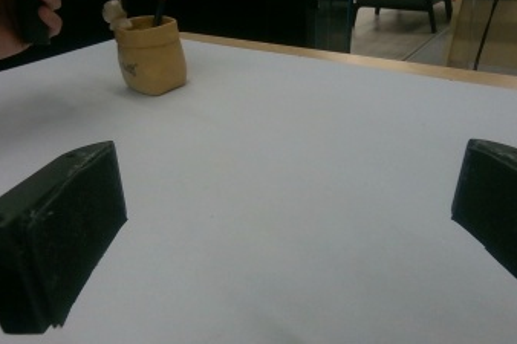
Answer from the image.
Input: Width across the pot, please. (Unit: centimeters) Return JSON.
Output: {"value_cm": 7.8}
Input: the depth at the pot? (Unit: centimeters) Return JSON.
Output: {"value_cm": 37.2}
